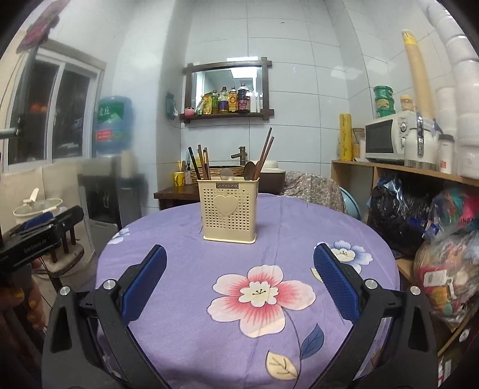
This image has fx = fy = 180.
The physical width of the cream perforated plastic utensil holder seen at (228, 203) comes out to 13.1 centimetres.
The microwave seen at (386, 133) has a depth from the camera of 73.1 centimetres.
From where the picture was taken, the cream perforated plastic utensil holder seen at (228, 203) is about 42.3 centimetres away.
